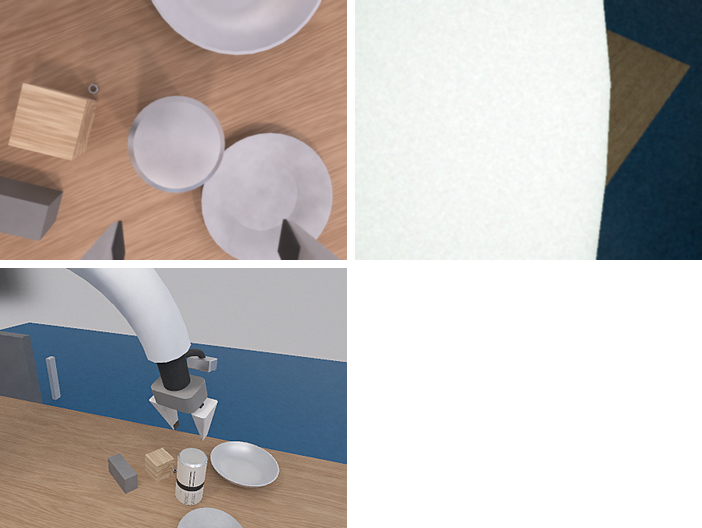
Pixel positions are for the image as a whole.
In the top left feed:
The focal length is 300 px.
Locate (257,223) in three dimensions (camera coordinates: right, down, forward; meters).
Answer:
(0.094, 0.104, 0.329)

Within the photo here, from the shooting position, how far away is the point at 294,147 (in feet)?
1.03

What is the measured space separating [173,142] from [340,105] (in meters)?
0.23

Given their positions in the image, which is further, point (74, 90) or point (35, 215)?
point (74, 90)

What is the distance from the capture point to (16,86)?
11.86 inches

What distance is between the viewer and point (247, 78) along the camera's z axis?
0.32 meters

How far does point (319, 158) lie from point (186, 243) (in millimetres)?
170

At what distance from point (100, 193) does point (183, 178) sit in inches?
5.93

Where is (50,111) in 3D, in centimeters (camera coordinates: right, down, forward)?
(-10.5, -1.6, 25.3)

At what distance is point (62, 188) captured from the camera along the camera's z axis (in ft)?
1.03

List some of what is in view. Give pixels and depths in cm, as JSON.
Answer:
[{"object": "can", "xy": [175, 144], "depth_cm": 19.6}, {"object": "plate", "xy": [265, 195], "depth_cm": 32.7}, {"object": "block", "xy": [52, 122], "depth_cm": 25.4}, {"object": "nut", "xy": [91, 86], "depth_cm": 30.2}]

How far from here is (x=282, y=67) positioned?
1.054ft

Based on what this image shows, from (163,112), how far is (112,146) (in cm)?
13.7

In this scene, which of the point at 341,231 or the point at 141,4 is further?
the point at 341,231

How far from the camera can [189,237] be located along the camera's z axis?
1.078 ft

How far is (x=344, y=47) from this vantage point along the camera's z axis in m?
0.33

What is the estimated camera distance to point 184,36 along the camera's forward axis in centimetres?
27.4

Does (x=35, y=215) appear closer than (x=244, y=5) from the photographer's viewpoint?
Yes
